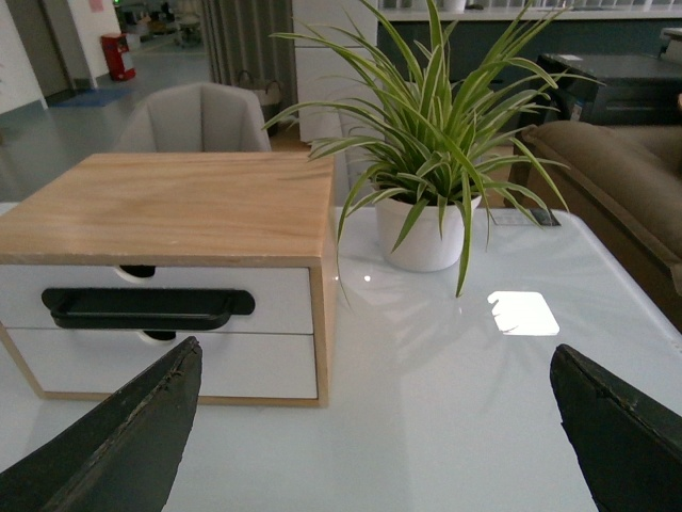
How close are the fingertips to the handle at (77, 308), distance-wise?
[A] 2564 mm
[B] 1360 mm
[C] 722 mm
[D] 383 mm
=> D
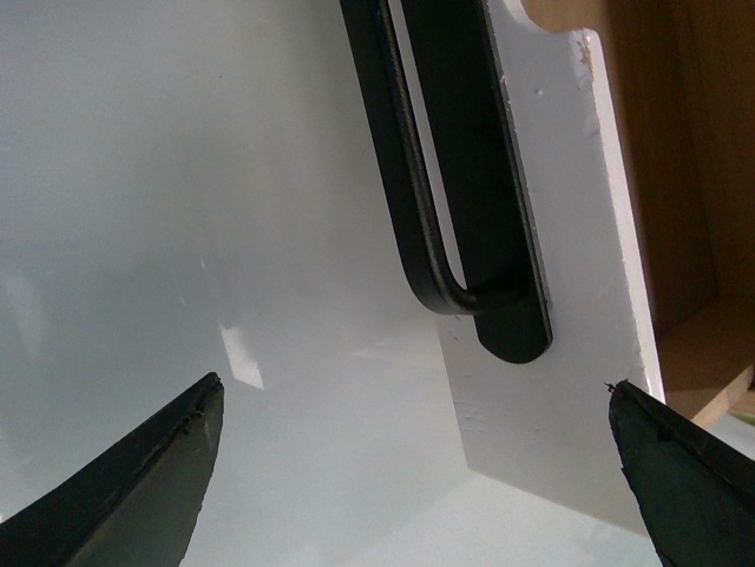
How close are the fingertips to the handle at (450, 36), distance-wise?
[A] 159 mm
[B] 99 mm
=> B
